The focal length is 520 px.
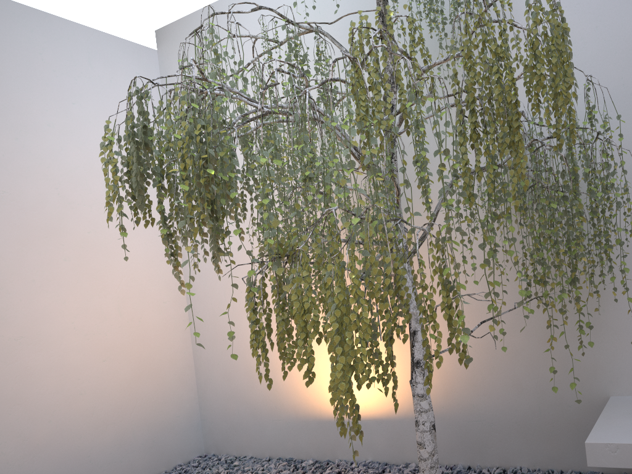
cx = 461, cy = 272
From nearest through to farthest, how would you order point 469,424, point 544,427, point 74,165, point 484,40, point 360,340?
point 360,340
point 484,40
point 544,427
point 469,424
point 74,165

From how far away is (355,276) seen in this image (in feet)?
4.93

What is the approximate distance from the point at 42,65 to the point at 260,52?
1.34 metres

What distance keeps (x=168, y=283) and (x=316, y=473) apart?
6.30 feet

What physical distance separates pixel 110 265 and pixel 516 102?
3.26m

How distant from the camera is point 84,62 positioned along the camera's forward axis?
359 centimetres

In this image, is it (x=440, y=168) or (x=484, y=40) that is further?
(x=484, y=40)

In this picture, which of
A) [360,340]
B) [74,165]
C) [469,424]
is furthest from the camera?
[74,165]

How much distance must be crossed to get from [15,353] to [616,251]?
351 centimetres

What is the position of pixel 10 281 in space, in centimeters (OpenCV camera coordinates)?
(-269, 5, 308)

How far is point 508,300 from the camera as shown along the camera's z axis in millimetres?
2985

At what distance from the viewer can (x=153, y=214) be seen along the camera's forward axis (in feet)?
12.9

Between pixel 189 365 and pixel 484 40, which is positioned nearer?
pixel 484 40

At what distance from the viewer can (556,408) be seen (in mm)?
2903

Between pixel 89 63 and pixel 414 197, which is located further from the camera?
pixel 89 63

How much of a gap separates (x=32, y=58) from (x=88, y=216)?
1.03 metres

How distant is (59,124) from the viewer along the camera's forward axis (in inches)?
134

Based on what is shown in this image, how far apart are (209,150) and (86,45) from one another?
2788mm

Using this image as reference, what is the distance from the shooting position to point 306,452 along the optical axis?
3.68 m

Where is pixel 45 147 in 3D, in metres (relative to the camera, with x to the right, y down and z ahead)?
(-2.69, -0.80, 3.33)

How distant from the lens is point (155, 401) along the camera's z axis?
12.5ft

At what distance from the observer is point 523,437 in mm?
2993

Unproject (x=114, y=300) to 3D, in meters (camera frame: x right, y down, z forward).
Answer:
(-2.42, 0.20, 3.62)
